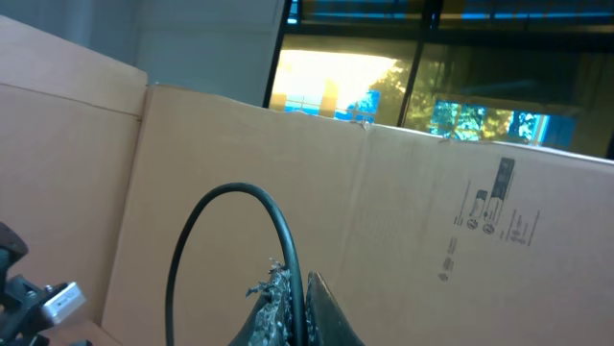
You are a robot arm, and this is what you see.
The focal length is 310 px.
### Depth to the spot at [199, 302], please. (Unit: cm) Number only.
78

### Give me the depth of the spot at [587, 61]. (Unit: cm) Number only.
250

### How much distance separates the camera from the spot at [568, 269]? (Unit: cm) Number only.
45

